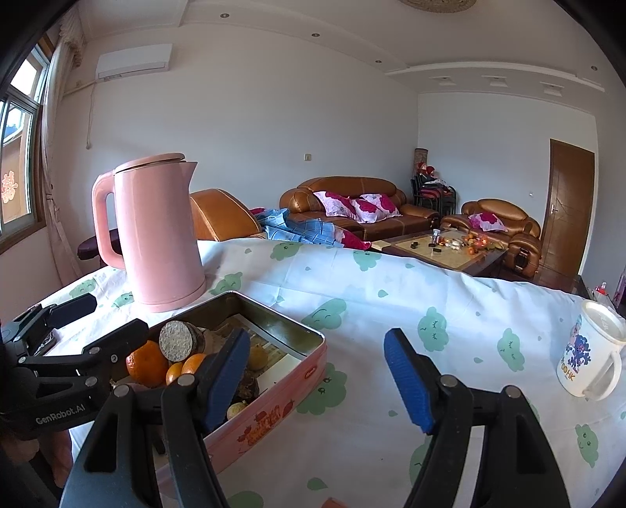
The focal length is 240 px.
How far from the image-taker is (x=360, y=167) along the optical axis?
3.260 metres

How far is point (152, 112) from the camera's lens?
5.046 ft

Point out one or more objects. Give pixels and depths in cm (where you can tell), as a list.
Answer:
- pink rectangular tin (282, 387): 16.6 cm
- tall pink kettle (157, 234): 28.7 cm
- white printed mug (591, 351)
- cut brown cylinder (176, 342): 17.7 cm

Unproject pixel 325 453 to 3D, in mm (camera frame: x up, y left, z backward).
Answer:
(-144, -8, -146)

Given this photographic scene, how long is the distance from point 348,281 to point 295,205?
2305mm

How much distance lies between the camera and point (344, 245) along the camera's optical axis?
1588 millimetres

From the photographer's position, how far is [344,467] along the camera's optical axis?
134 mm

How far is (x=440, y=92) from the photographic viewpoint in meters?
3.119

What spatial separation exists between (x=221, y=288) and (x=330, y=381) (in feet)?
0.813

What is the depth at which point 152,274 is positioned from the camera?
0.975 feet

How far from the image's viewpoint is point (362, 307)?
0.327 m

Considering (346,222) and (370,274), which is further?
(346,222)

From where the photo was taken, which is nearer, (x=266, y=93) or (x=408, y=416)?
(x=408, y=416)

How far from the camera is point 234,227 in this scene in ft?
3.995

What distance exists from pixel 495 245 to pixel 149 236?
2392 mm

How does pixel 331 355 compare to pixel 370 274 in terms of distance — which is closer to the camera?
pixel 331 355

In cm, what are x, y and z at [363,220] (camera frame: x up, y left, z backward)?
(53.1, -51.7, -253.1)

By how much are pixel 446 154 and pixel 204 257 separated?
451.3cm
